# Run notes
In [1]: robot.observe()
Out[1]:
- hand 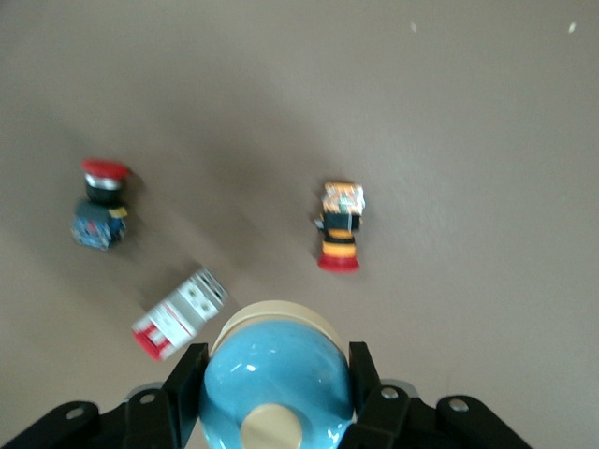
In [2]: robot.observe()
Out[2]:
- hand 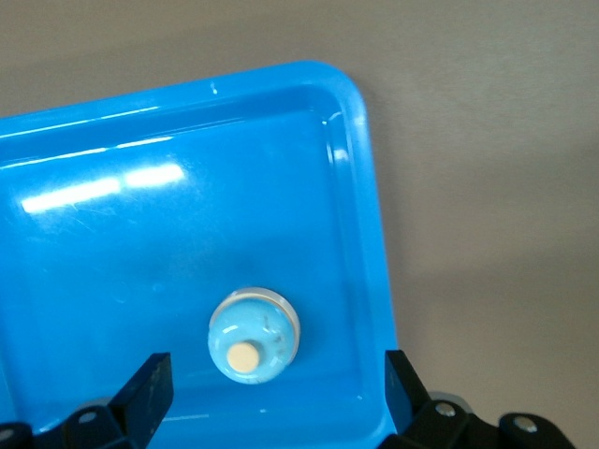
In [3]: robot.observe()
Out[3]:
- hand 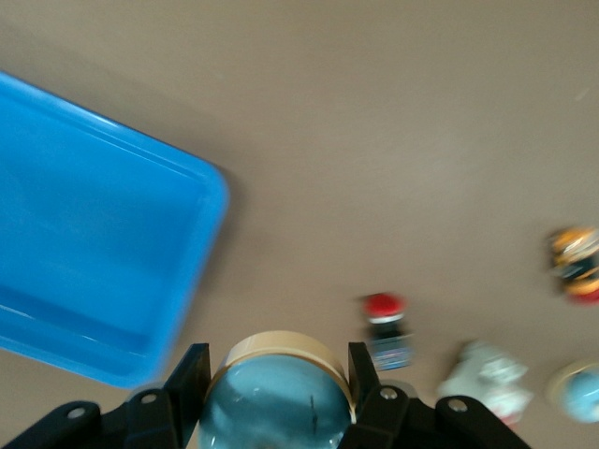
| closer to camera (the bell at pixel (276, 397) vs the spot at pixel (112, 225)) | the bell at pixel (276, 397) |
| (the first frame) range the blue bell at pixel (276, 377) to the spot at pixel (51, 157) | 0.344 m |
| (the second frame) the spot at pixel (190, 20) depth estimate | 0.241 m |
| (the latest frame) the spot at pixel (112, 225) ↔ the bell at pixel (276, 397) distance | 0.320 m |
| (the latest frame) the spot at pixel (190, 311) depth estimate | 0.401 m |
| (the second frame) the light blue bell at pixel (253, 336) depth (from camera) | 0.228 m |
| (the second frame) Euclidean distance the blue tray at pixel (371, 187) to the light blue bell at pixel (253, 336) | 0.118 m |
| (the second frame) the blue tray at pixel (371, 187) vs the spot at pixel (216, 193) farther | the spot at pixel (216, 193) |
